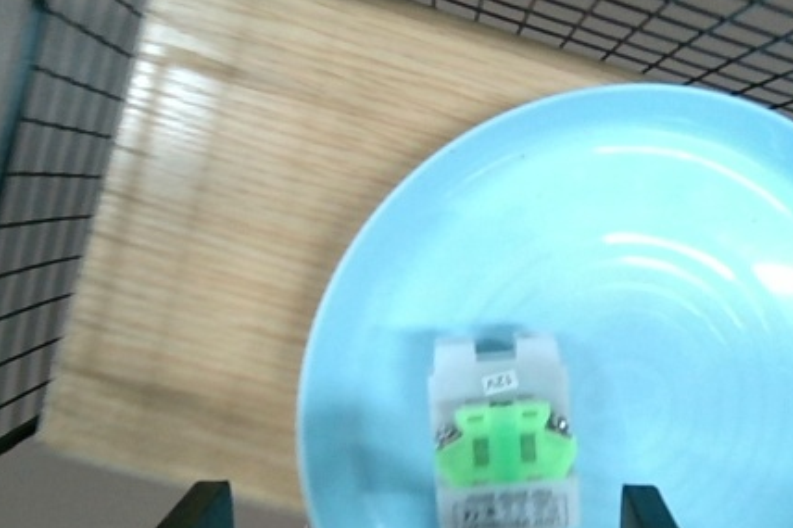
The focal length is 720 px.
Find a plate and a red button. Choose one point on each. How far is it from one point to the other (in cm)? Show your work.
Plate: at (760, 364), depth ≈ 21.1 cm
Red button: at (503, 501), depth ≈ 18.3 cm
Difference in the image plane ≈ 8.3 cm
Depth difference = 21.1 − 18.3 = 2.8 cm
Total distance = √(difference in the image plane² + depth difference²) = √(8.3² + 2.8²) = 8.8 cm
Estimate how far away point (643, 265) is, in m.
0.207
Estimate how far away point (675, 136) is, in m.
0.196
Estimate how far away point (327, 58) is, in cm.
20.3
